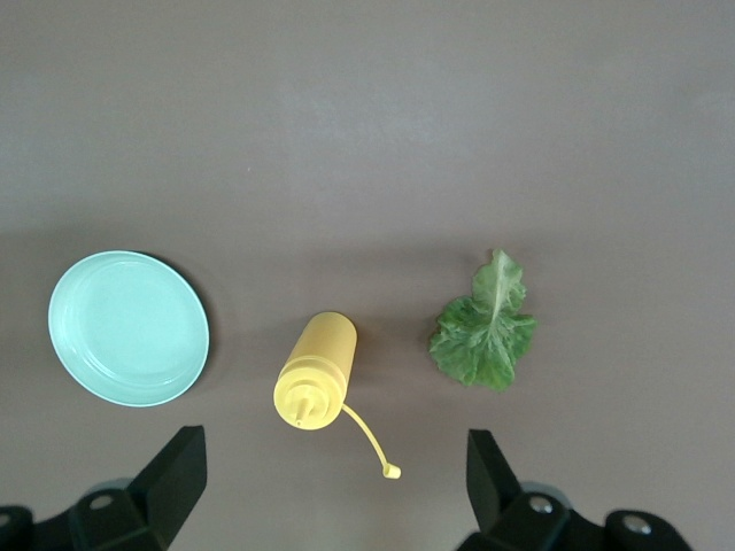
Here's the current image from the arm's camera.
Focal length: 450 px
Determine whether the leaf located at (478, 343) or the yellow squeeze bottle located at (310, 393) is closer to the gripper's fingertip. the yellow squeeze bottle
